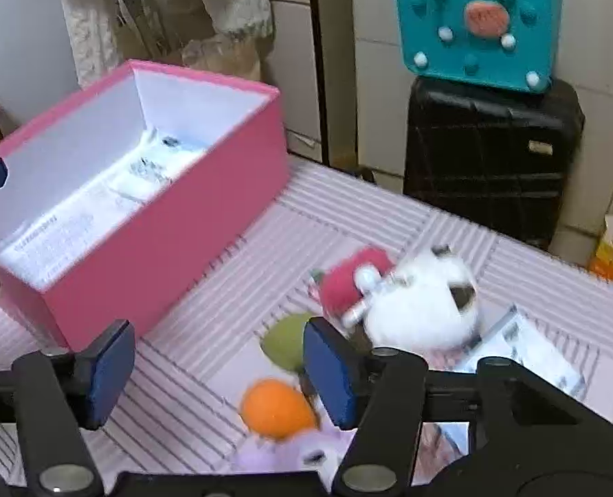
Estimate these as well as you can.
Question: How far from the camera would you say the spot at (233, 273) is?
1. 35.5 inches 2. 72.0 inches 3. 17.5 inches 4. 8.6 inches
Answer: 3

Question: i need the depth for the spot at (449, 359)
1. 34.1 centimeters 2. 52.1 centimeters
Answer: 1

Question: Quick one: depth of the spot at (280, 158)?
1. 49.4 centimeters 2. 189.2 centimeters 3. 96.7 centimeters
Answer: 1

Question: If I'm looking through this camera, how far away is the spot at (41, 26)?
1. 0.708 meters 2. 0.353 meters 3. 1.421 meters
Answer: 3

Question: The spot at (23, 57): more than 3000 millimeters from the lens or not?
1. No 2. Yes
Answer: 1

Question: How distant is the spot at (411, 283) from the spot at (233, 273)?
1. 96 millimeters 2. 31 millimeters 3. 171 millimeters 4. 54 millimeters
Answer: 3

